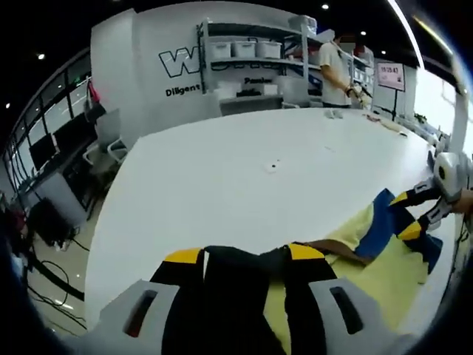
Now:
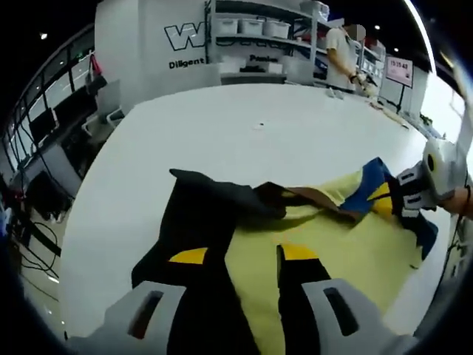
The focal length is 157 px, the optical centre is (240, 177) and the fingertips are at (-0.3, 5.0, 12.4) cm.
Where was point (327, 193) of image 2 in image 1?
[344, 240]
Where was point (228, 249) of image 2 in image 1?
[263, 304]
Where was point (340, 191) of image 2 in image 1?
[356, 235]
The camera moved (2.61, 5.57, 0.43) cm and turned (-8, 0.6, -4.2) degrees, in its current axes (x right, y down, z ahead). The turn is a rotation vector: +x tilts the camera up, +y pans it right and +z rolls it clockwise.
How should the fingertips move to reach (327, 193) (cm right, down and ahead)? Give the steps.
Same point in image 1: (344, 240)
Lens distortion: too large to triangulate
Estimated depth ≈ 19.2 cm
Right of the camera ≈ 12.1 cm
Down from the camera ≈ 2.2 cm
Offset = (right, down, depth) - fingertips = (12.1, 2.2, 19.2) - (-0.3, 5.0, 12.4) = (12.4, -2.8, 6.8) cm
Would the fingertips close on that exact spot? no
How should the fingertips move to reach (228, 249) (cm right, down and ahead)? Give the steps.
Same point in image 1: (263, 304)
Lens distortion: too large to triangulate
Estimated depth ≈ 15.6 cm
Right of the camera ≈ -1.3 cm
Down from the camera ≈ 7.8 cm
Offset = (right, down, depth) - fingertips = (-1.3, 7.8, 15.6) - (-0.3, 5.0, 12.4) = (-1.0, 2.8, 3.2) cm
Would the fingertips close on that exact spot? no
